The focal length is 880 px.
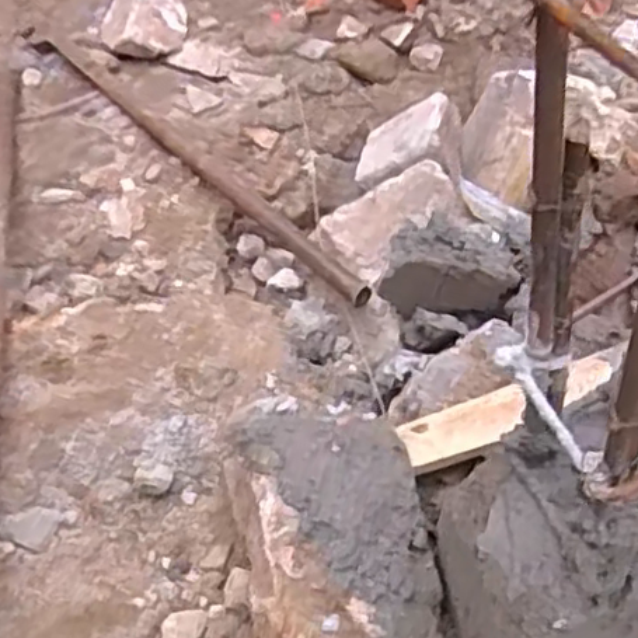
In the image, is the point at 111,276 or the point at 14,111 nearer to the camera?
the point at 111,276

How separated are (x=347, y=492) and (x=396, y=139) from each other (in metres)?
0.480

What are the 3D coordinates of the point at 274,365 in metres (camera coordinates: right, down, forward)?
(-0.034, 0.037, 0.714)

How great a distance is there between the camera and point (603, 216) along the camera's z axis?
0.734 m

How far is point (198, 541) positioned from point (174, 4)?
2.365 ft

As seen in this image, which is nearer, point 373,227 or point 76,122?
point 373,227

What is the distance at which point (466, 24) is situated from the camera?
3.402 feet

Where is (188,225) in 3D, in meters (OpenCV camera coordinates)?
(-0.129, -0.095, 0.911)

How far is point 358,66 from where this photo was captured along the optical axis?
3.390ft

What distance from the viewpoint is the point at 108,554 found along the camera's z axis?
0.629 m

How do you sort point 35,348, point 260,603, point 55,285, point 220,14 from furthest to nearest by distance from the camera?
1. point 220,14
2. point 55,285
3. point 35,348
4. point 260,603

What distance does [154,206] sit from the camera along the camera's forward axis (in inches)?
36.51

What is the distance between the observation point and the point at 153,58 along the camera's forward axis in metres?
1.063

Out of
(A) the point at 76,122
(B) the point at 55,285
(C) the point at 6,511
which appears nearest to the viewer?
(C) the point at 6,511

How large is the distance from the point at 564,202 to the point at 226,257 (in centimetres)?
60.9

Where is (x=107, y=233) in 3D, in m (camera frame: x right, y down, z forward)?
(-0.205, -0.084, 0.896)

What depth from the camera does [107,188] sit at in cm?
93.6

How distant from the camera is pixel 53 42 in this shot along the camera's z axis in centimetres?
108.7

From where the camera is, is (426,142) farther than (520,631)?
Yes

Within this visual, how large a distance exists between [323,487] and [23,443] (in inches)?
9.87

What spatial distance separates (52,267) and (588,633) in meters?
0.621

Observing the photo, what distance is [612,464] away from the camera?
33.8cm

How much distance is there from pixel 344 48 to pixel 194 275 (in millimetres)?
367
